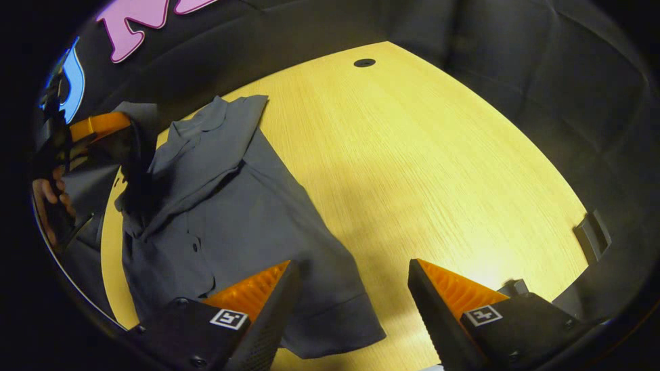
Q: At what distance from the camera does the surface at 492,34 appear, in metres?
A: 0.313
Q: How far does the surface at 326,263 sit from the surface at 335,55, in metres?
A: 0.594
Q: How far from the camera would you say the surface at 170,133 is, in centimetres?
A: 48.2
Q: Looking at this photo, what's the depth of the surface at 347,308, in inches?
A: 7.2
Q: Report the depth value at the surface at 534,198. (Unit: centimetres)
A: 18.3
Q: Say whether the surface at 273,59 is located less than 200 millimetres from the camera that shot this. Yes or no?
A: no
